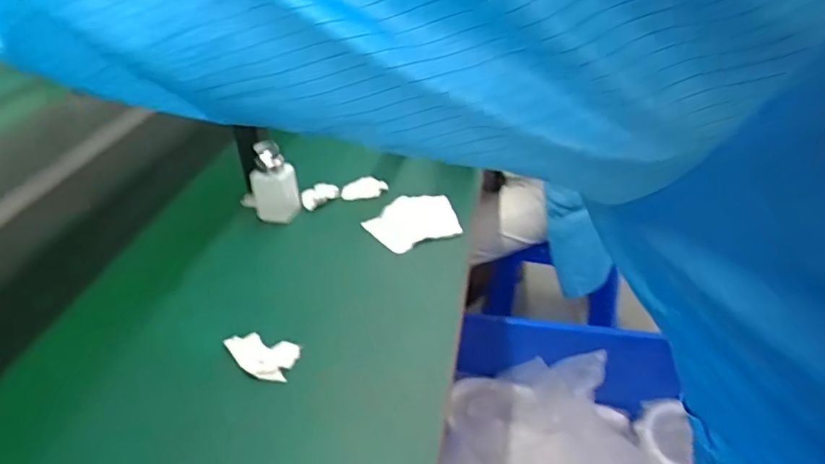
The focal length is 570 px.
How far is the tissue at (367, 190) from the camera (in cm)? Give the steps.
Opposite edges: (340, 192), (388, 186)
Real size ~ 8.0 cm
Size in pixels = sqrt((388 - 340)**2 + (192 - 186)**2) = 48 px
Depth = focal length * real size / size in pixels = 570 * 8.0 / 48 = 95.0 cm
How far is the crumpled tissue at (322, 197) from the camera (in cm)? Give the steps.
Opposite edges: (302, 205), (338, 186)
Real size ~ 6.6 cm
Size in pixels = sqrt((338 - 302)**2 + (205 - 186)**2) = 41 px
Depth = focal length * real size / size in pixels = 570 * 6.6 / 41 = 91.8 cm
